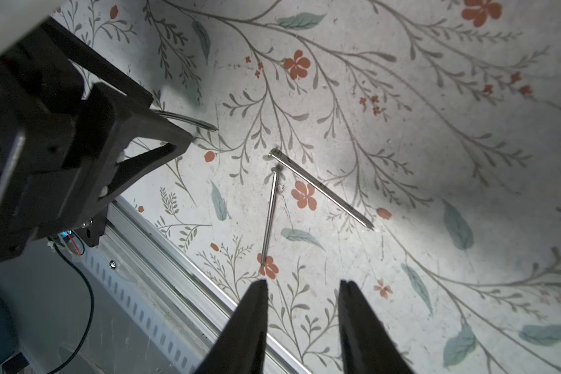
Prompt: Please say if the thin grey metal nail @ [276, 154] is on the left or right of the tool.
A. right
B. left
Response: B.

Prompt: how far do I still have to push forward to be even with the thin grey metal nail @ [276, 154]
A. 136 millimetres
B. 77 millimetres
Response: B.

